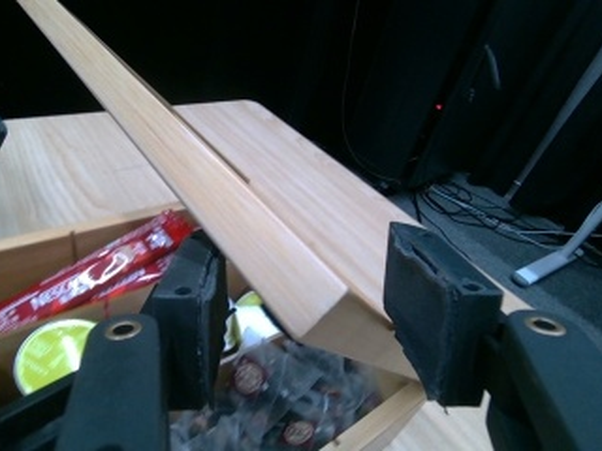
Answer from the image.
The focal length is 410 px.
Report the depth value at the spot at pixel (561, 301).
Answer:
1.61 meters
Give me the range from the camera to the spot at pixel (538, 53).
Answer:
1.82 meters
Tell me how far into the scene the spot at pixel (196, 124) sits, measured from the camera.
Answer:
0.61 meters
